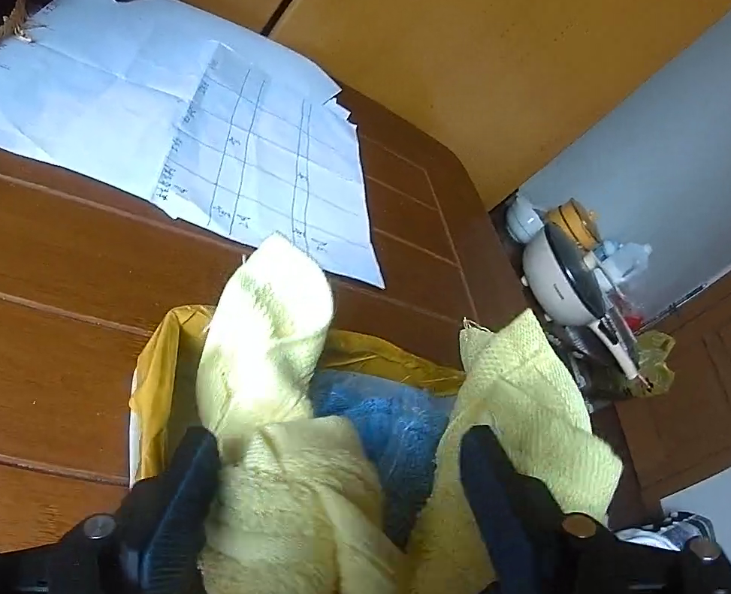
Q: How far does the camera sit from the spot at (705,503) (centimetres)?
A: I'd estimate 184.7 cm.
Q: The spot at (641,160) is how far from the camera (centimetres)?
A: Maybe 136.6 cm.
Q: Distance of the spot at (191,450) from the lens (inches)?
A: Roughly 3.9 in.
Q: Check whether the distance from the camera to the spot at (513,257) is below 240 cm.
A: Yes
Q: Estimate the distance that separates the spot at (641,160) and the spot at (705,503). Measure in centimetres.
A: Looks like 189.5 cm.
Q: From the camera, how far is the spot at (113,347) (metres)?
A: Close to 0.165 m.
